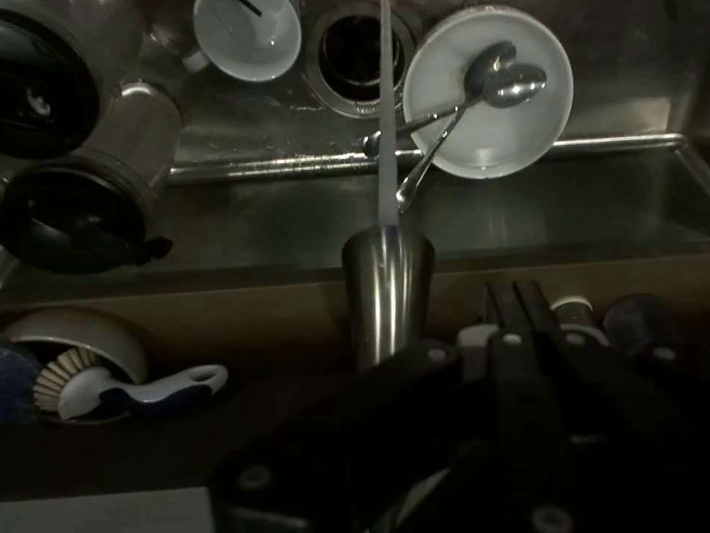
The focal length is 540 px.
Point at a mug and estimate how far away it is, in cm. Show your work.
Location: (248, 39)
Edge pixels: (197, 41), (300, 41)
Size in the image = 300 - 197 = 103 px
Actual size ≈ 9.6 cm
Depth = focal length * actual size / size in the image = 540 * 9.6 / 103 = 50.3 cm
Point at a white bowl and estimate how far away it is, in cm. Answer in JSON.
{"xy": [501, 138], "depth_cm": 59.7}
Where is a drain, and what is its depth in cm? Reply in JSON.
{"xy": [343, 50], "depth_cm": 57.3}
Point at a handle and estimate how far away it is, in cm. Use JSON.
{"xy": [175, 393], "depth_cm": 50.9}
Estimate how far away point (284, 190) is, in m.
0.640
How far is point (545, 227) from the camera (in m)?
0.564
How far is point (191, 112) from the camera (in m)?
0.604
